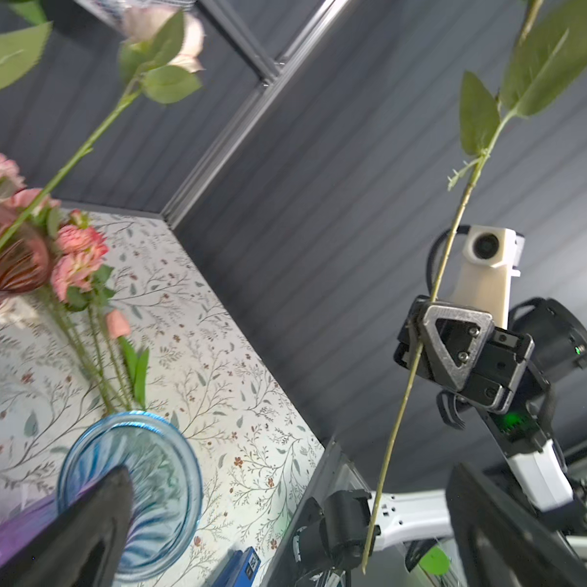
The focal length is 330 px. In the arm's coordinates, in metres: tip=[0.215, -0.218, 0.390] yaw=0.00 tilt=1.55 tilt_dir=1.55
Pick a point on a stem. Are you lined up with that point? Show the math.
Stem: pixel (128, 96)
Going straight down, the gripper lands: below the picture
Gap right in the picture ≈ -0.175 m
Gap up in the picture ≈ 0.299 m
Picture right, in the arm's axes = (cos(yaw), sin(yaw)) = (cos(0.00), sin(0.00)) = (1.000, 0.000)
Picture up, in the arm's axes = (-sin(yaw), cos(yaw)) = (0.000, 1.000)
Move = gap right × picture right + gap up × picture up = -0.175 × (1.000, 0.000) + 0.299 × (0.000, 1.000) = (-0.175, 0.299) m
New position = tip + move = (0.215, -0.218) + (-0.175, 0.299) = (0.040, 0.081) m
Distance to move = √((-0.175)² + 0.299²) = 0.346 m
Lined up (within 0.02 m)? 0.346 ≥ 0.02, so no
